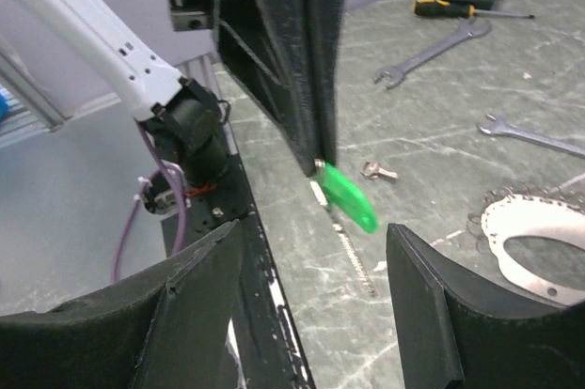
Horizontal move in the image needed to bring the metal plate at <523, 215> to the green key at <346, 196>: left.
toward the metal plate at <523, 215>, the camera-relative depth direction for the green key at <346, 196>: farther
